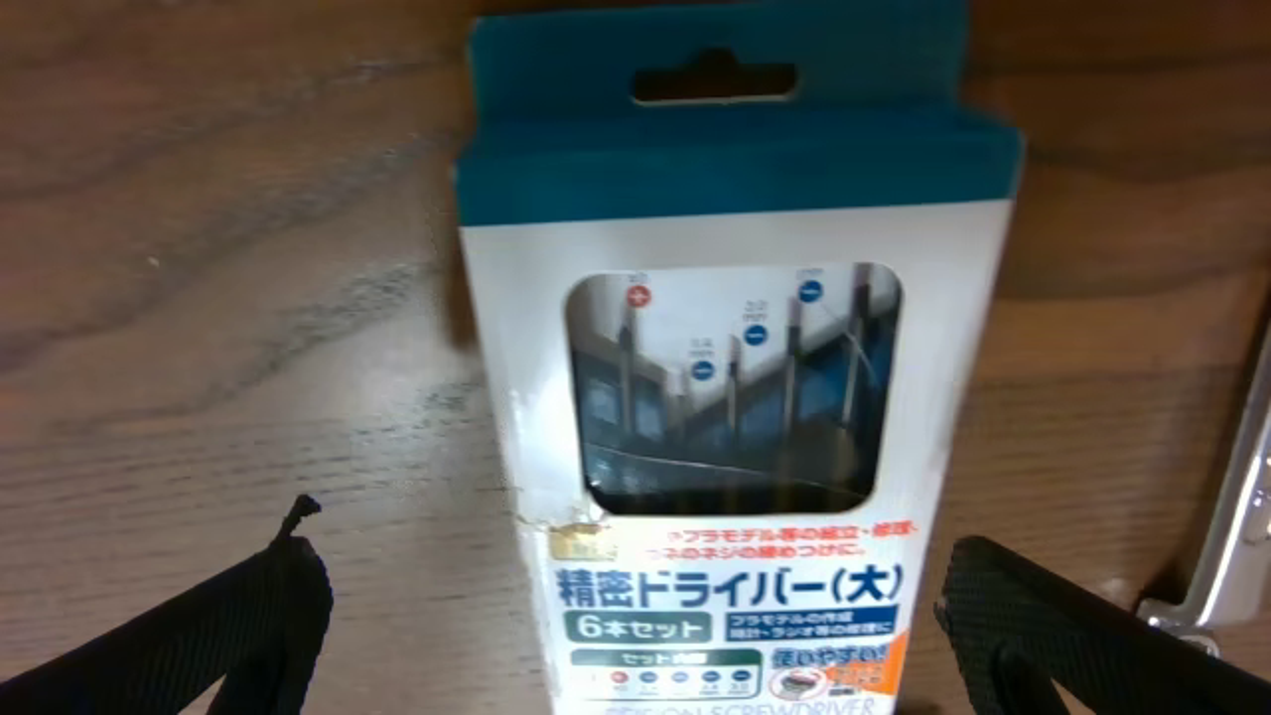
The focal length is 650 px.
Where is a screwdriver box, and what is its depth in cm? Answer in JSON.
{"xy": [735, 235], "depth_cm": 8.7}
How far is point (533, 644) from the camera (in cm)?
16.1
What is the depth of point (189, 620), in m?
0.069
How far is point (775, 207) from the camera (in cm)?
8.6
